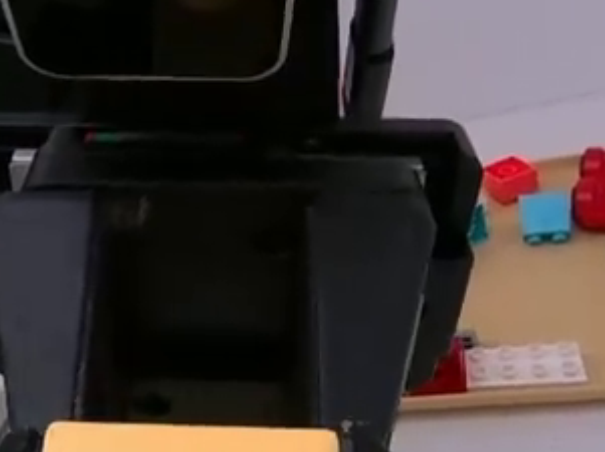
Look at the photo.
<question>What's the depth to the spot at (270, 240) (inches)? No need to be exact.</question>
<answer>5 in</answer>
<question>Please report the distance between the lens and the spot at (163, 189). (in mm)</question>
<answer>133 mm</answer>
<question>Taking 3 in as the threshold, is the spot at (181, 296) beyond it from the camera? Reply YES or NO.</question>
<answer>YES</answer>
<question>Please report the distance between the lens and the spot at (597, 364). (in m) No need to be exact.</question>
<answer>0.49 m</answer>
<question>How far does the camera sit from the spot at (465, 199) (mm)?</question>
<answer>155 mm</answer>
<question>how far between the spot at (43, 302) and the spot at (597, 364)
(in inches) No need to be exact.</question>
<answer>17 in</answer>
